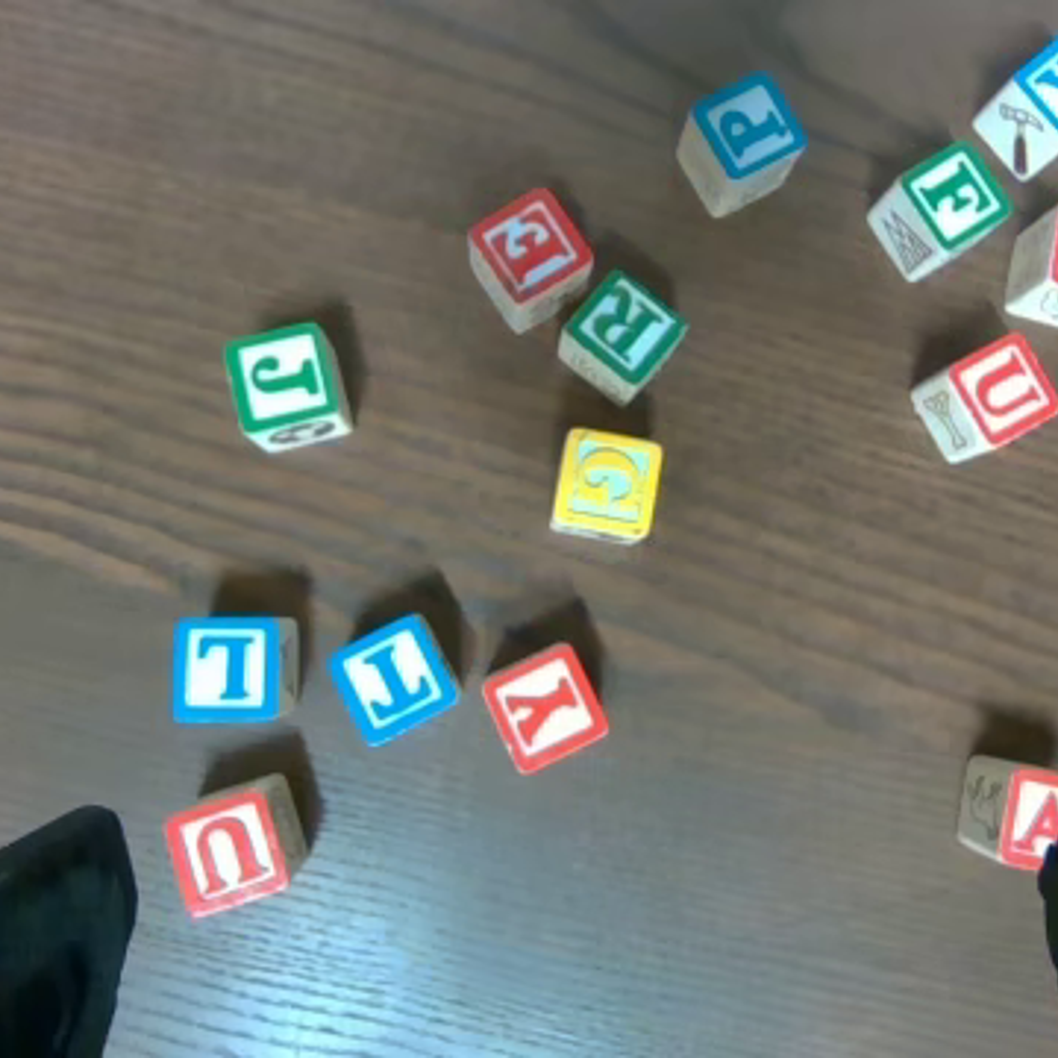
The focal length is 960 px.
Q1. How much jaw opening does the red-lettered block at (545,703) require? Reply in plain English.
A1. roughly 3.1 centimeters

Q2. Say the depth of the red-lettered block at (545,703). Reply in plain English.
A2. About 28.6 centimeters from the camera.

